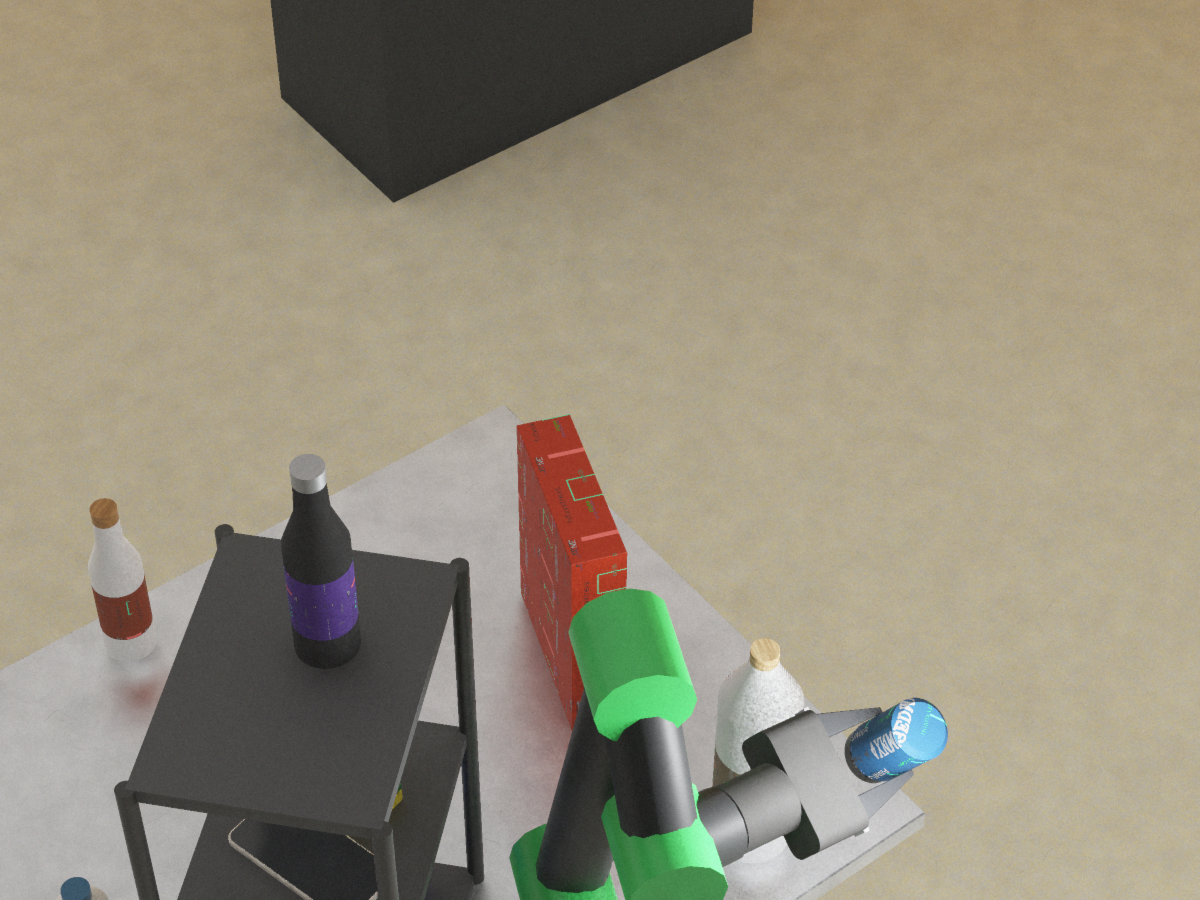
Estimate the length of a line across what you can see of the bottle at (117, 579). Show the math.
Real span ≈ 5.9 cm
Edge pixels: (91, 585), (143, 574)
Span in pixels = √((143 − 91)² + (585 − 574)²) = 53 px
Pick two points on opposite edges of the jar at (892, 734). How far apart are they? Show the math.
Real span ≈ 6.0 cm
Edge pixels: (881, 713), (910, 769)
Span in pixels = √((910 − 881)² + (769 − 713)²) = 63 px
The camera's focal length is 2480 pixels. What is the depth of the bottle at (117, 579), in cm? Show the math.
Distance = focal length × real span / span in pixels = 2480 × 5.9 / 53 = 276.1 cm
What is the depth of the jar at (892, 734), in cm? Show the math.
Distance = focal length × real span / span in pixels = 2480 × 6.0 / 63 = 236.2 cm
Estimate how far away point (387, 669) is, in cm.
221.1
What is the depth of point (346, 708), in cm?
218.1
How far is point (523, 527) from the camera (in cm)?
282.9
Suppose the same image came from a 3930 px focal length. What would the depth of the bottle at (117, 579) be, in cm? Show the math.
Distance = focal length × real span / span in pixels = 3930 × 5.9 / 53 = 437.5 cm
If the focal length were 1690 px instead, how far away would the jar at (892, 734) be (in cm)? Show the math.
Distance = focal length × real span / span in pixels = 1690 × 6.0 / 63 = 161.0 cm
